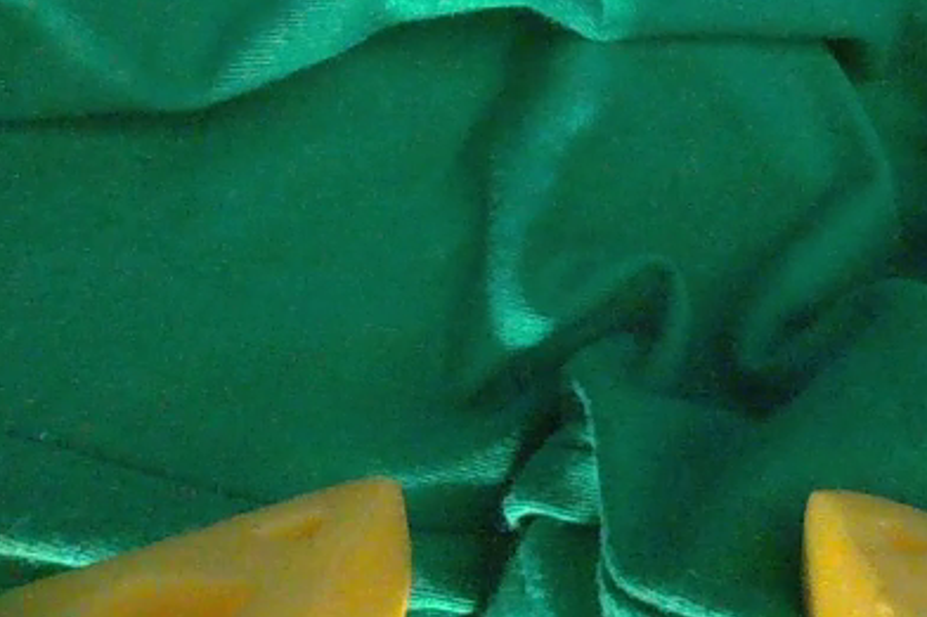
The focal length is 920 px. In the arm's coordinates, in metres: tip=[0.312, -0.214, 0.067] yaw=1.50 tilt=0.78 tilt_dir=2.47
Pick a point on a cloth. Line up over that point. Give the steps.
Cloth: pixel (625, 93)
Where the gripper would land: (601, 536)
Offset right in the image ≈ 0.026 m
Offset up in the image ≈ 0.058 m
Image right, in the arm's axes = (cos(yaw), sin(yaw)) = (cos(1.50), sin(1.50)) = (0.071, 0.997)
Image up, in the arm's axes = (-sin(yaw), cos(yaw)) = (-0.997, 0.071)
Move = offset right × image right + offset up × image up = 0.026 × (0.071, 0.997) + 0.058 × (-0.997, 0.071) = (-0.056, 0.030) m
Target = tip + move = (0.312, -0.214) + (-0.056, 0.030) = (0.256, -0.184) m
Distance to move = √((-0.056)² + 0.030²) = 0.064 m
Lined up before moving (within 0.02 m)? 0.064 ≥ 0.02, so no
